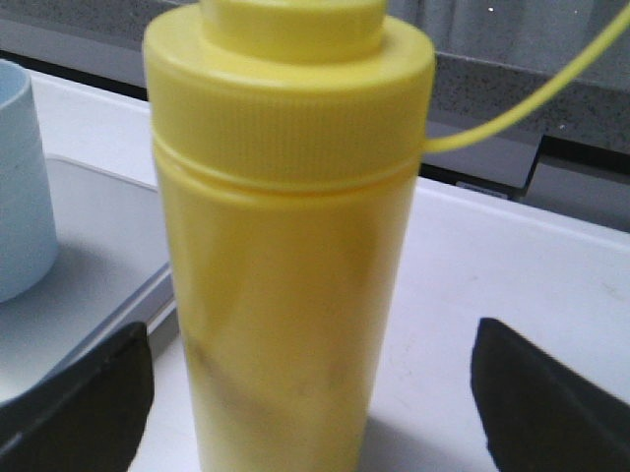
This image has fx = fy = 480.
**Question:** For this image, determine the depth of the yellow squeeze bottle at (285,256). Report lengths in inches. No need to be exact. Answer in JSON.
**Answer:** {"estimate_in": 4}

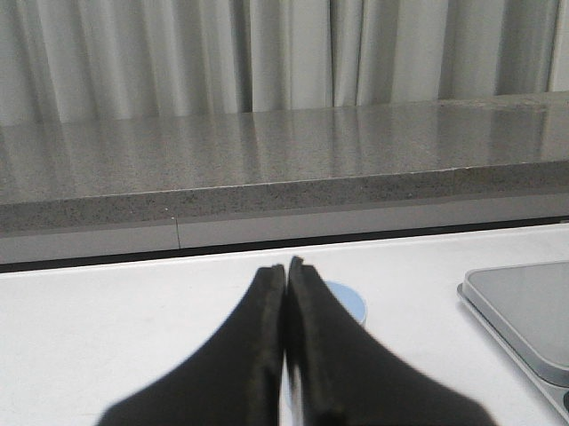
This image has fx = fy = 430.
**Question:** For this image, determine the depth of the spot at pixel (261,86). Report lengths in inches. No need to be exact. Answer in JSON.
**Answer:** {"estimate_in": 45}

